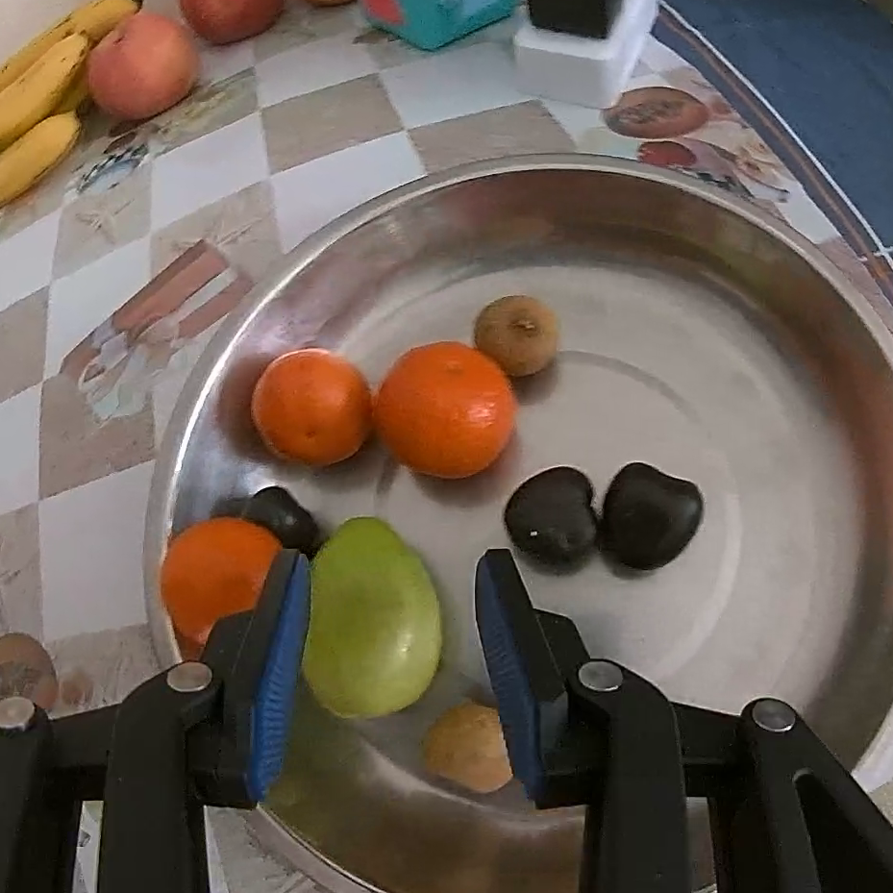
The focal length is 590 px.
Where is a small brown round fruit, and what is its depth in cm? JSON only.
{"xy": [515, 330], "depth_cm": 17.3}
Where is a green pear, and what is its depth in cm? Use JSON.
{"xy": [377, 625], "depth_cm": 13.8}
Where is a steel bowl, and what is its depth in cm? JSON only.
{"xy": [718, 356], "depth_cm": 17.3}
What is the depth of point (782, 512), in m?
0.150
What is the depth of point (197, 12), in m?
0.309
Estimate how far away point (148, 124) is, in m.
0.318
